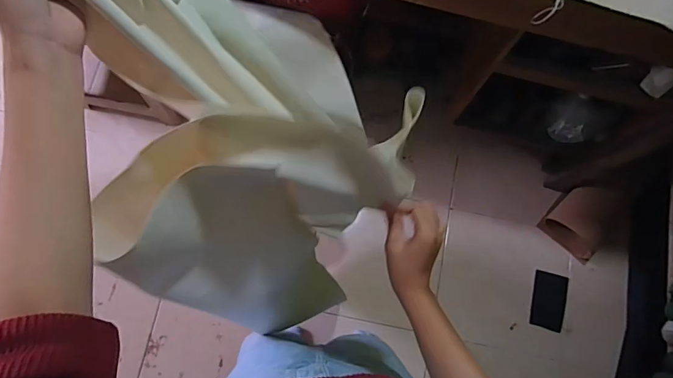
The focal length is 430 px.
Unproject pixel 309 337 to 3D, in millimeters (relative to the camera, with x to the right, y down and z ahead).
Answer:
(-77, 431, 1208)

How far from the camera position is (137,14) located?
38.1 centimetres

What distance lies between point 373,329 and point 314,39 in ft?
2.621

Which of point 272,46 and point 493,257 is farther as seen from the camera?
point 493,257

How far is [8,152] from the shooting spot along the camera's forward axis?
12.57 inches

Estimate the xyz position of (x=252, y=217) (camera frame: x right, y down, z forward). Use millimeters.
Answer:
(-99, 35, 508)

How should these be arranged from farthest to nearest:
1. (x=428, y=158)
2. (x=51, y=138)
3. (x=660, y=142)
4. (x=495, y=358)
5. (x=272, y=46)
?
(x=428, y=158)
(x=495, y=358)
(x=660, y=142)
(x=272, y=46)
(x=51, y=138)

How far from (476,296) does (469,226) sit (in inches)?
8.41

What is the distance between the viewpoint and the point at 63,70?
339 mm

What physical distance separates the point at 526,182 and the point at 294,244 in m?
1.073

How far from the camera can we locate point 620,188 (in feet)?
4.046

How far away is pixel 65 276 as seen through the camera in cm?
31.8

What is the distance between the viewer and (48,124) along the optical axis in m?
0.331

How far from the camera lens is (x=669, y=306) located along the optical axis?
3.475 feet

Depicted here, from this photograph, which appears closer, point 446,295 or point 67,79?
point 67,79

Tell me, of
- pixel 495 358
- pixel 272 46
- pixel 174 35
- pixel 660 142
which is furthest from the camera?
pixel 495 358

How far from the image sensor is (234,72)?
455 millimetres

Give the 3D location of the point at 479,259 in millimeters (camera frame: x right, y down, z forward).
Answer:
(437, 219, 1298)

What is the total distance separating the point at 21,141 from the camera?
12.67 inches

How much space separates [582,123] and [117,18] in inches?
42.19

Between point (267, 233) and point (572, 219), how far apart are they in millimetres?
1086

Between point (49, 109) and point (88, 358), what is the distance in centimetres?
18.8

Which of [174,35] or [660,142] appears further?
[660,142]
